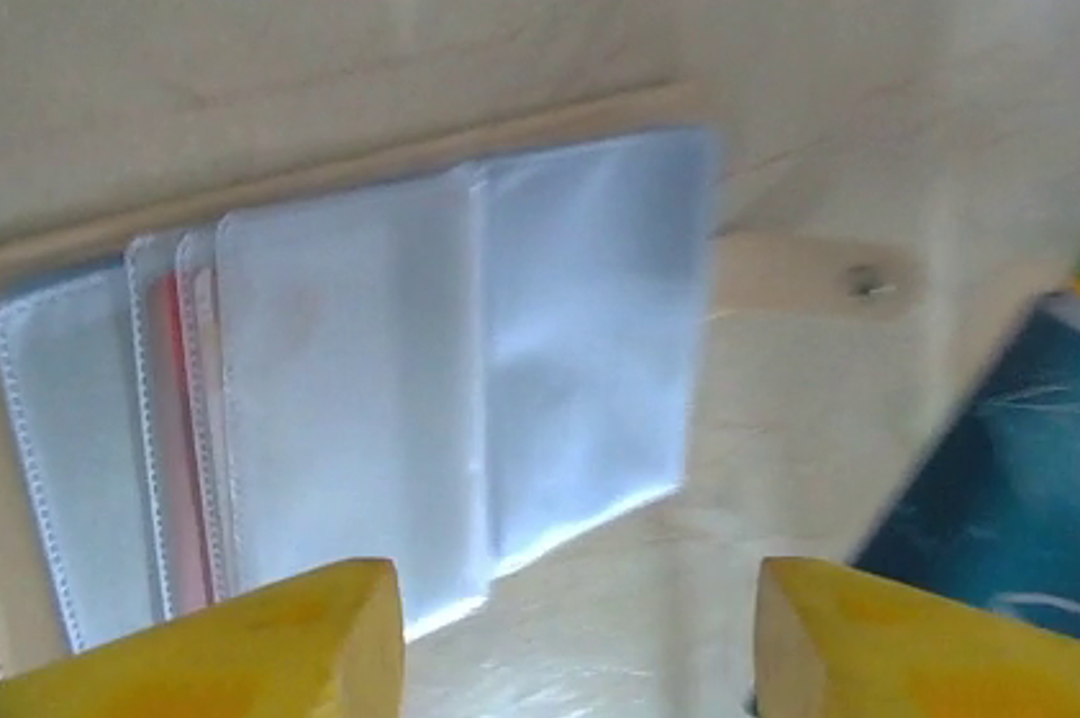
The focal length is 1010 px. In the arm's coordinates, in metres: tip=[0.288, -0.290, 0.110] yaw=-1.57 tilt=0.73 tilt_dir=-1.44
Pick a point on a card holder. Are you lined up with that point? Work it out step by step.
Card holder: pixel (345, 291)
Spot straight below the gripper: (185, 308)
Gap right in the image ≈ 0.026 m
Gap up in the image ≈ -0.005 m
Image right, in the arm's axes = (cos(yaw), sin(yaw)) = (cos(-1.57), sin(-1.57)) = (0.001, -1.000)
Image up, in the arm's axes = (-sin(yaw), cos(yaw)) = (1.000, 0.001)
Move = gap right × image right + gap up × image up = 0.026 × (0.001, -1.000) + (-0.005) × (1.000, 0.001) = (-0.005, -0.026) m
Target = tip + move = (0.288, -0.290) + (-0.005, -0.026) = (0.283, -0.316) m
Length of the move = √((-0.005)² + (-0.026)²) = 0.026 m
Lined up (within 0.02 m)? 0.026 ≥ 0.02, so no
